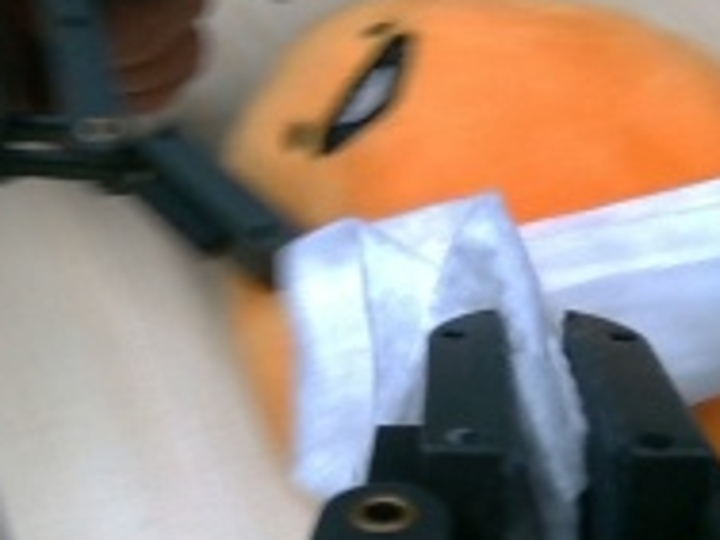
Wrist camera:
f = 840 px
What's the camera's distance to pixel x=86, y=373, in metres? 0.248 metres
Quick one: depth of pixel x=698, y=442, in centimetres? 7.1 centimetres
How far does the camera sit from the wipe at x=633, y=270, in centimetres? 11.7 centimetres
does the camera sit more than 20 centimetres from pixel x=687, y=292 no
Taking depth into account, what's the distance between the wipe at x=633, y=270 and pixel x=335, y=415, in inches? 1.9 inches
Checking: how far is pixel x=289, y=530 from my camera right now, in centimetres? 20.7 centimetres
